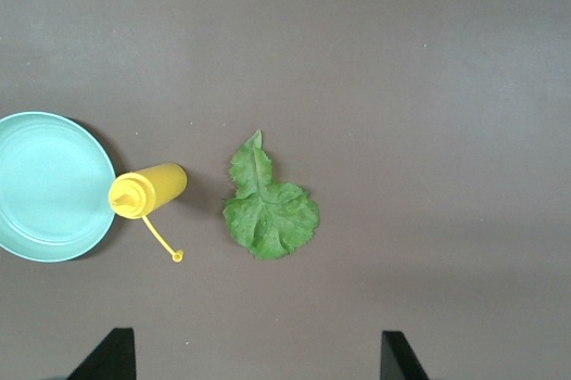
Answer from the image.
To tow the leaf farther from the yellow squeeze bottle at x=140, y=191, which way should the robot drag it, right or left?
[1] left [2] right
2
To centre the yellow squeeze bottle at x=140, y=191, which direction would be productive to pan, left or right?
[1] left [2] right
1
